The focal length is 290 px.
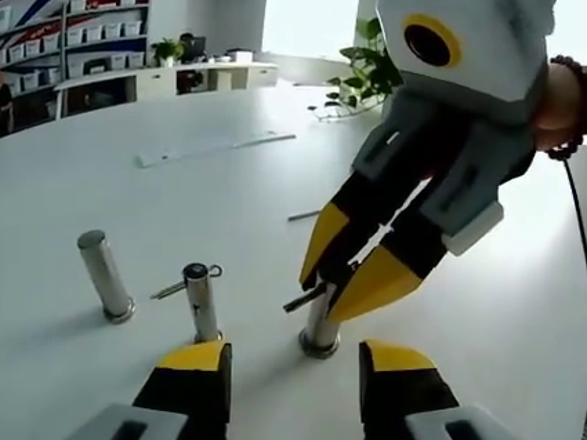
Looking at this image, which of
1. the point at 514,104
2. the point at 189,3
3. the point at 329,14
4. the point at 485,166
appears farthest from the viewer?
the point at 189,3

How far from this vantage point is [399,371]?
0.082m

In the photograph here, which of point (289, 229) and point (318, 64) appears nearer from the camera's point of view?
point (289, 229)

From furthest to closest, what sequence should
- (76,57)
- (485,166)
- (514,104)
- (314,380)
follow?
(76,57) → (314,380) → (485,166) → (514,104)

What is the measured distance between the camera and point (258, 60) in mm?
3988

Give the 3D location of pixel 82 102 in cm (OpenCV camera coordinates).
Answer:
(-312.3, -172.9, 323.3)

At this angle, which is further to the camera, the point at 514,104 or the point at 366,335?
the point at 366,335

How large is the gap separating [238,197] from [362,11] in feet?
9.869

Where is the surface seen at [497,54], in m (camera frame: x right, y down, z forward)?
(0.077, -0.062, 0.077)

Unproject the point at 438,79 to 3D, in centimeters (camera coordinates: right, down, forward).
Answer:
(6.8, -6.5, 11.3)

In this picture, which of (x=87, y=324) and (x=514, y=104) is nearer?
(x=514, y=104)

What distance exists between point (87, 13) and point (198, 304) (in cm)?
541.6

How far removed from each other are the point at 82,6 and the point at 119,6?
0.679 m

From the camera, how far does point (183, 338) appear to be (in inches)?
6.70

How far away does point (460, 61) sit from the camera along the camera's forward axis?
0.295 ft

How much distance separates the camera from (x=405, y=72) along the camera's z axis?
0.131 meters

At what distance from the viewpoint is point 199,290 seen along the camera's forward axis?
137 millimetres

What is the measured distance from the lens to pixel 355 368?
164mm

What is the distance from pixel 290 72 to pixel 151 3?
2.911 metres

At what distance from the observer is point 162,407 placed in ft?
0.203

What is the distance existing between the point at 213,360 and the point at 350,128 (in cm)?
64.5

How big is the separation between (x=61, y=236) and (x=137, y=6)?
5294mm

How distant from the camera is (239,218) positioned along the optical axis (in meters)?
0.295
